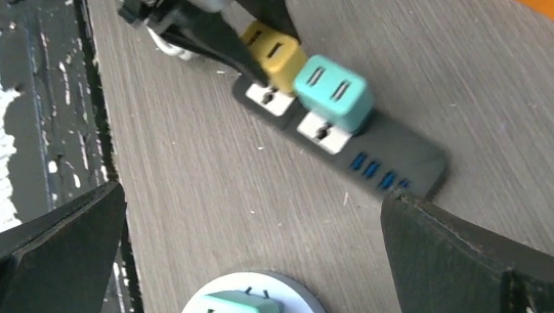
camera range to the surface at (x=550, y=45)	30.0 centimeters.
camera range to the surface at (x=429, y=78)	31.9 centimeters.
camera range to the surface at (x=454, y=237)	9.8 centimeters.
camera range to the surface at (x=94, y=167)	38.9 centimeters.
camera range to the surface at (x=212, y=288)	29.9 centimeters.
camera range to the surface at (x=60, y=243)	10.2 centimeters.
